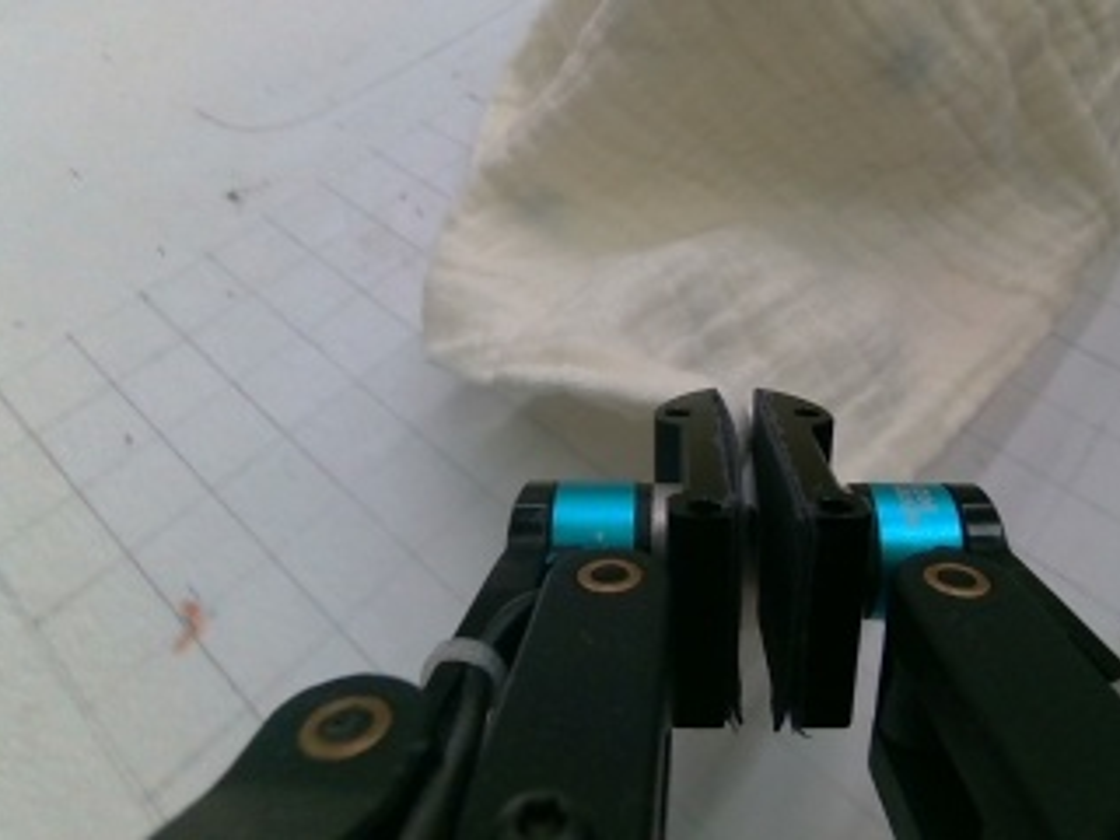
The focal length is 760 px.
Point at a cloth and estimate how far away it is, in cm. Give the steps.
Location: (803, 190)
Endpoints: (442, 238), (1111, 238)
Apparent size = 1111 - 442 = 669 px
Real size ~ 16.9 cm
Distance from the camera = focal length * real size / apparent size = 760 * 16.9 / 669 = 19.2 cm
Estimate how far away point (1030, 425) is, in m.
0.172
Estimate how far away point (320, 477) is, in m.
0.169
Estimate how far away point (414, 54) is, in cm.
27.1
